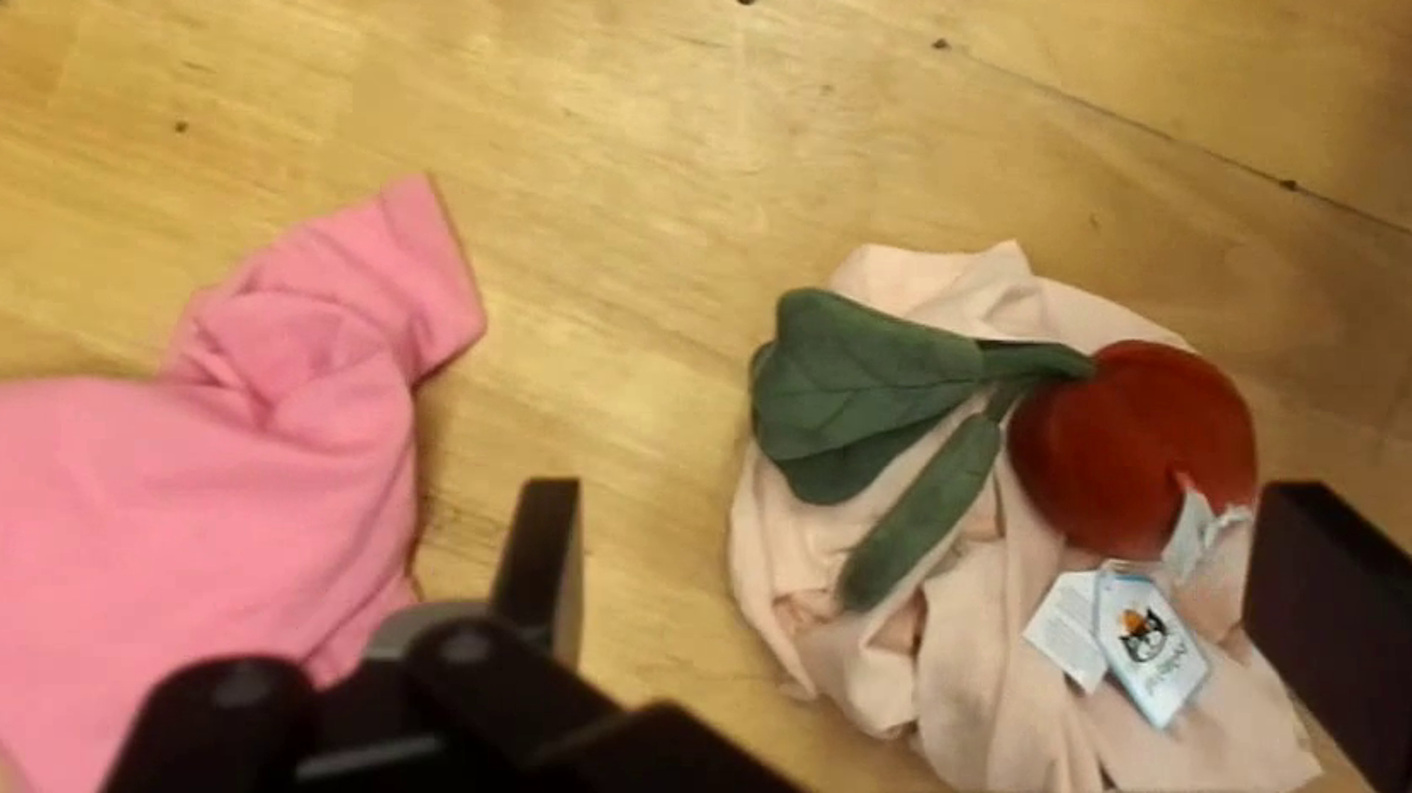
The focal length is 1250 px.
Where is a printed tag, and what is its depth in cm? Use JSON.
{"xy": [1061, 621], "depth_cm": 40.5}
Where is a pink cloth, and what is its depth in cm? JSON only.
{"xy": [24, 541], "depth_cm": 42.5}
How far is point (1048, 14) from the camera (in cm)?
48.3
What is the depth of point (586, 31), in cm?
48.5
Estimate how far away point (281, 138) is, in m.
0.48
